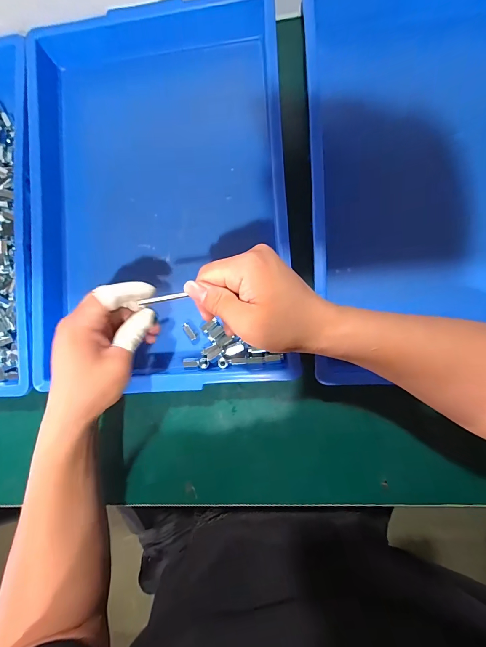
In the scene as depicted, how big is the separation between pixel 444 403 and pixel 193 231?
30.8cm

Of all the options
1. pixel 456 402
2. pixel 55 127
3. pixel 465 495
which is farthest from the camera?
pixel 55 127

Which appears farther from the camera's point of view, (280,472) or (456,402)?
(280,472)

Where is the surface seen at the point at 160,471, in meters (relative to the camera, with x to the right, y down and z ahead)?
(-0.097, 0.175, 0.369)

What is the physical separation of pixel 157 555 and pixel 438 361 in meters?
0.470

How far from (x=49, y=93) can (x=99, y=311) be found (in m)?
0.308

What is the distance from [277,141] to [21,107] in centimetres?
29.9

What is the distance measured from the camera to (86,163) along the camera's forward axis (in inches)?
15.67

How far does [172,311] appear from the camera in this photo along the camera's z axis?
1.223 ft

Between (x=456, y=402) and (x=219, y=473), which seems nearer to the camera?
(x=456, y=402)

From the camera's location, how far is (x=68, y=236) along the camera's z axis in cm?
39.1

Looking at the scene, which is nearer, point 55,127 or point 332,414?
point 332,414

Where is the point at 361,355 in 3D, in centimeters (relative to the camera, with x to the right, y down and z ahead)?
(9.6, 2.6, 25.5)

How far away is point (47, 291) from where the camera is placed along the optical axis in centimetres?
35.8

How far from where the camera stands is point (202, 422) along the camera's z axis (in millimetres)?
371

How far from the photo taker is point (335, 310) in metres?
0.257

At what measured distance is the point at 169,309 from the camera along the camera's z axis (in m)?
0.373

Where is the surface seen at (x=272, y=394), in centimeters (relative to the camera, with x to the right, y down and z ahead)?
(3.4, 8.1, 35.9)

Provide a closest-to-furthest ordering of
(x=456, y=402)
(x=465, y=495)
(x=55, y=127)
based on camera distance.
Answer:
(x=456, y=402), (x=465, y=495), (x=55, y=127)

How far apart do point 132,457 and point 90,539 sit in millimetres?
89

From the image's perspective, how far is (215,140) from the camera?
38.8cm

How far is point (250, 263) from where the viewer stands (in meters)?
0.247

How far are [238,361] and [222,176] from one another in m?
0.222
